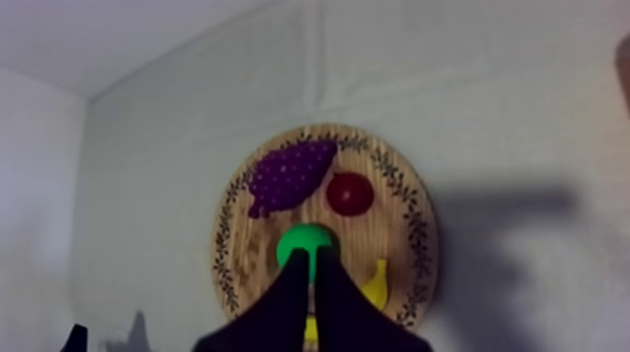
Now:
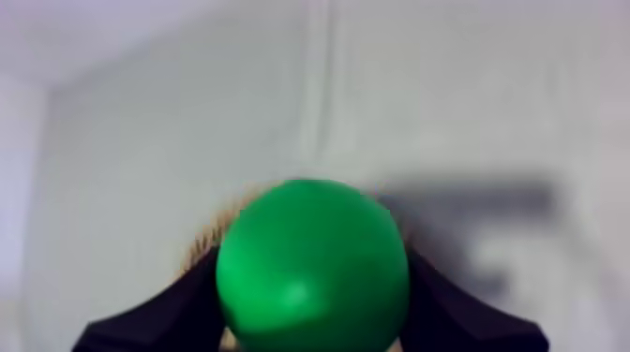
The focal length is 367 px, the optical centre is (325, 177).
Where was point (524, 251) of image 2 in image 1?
[475, 150]
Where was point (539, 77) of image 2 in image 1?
[474, 24]
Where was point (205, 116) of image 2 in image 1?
[230, 92]
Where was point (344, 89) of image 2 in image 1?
[331, 55]
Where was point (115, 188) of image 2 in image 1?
[159, 161]
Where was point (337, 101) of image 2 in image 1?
[328, 65]
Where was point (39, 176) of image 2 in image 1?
[85, 170]
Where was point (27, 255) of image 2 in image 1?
[79, 239]
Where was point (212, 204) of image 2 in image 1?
[241, 155]
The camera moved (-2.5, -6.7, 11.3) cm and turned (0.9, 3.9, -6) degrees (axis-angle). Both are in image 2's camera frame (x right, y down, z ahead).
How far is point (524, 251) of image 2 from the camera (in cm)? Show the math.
Same point in image 1: (475, 150)
Lens distortion: too large to triangulate
Estimated depth ≈ 25.7 cm
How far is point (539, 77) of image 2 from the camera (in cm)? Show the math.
Same point in image 1: (474, 24)
Lens distortion: too large to triangulate
Estimated depth ≈ 27.9 cm
